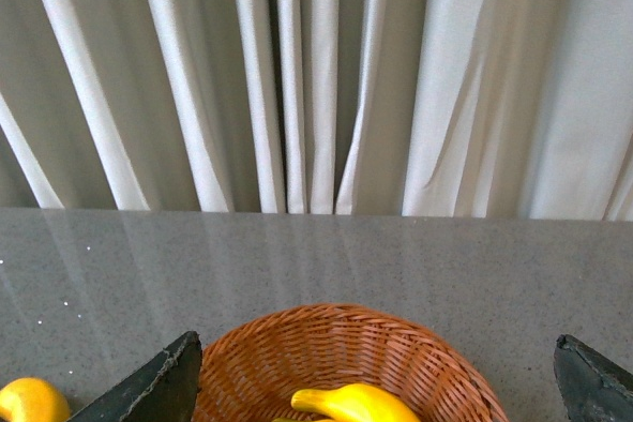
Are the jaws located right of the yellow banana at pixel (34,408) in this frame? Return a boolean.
true
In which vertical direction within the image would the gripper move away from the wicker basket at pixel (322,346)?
up
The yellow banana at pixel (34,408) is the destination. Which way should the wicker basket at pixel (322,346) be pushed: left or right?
left
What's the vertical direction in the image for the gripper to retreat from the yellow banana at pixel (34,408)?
up
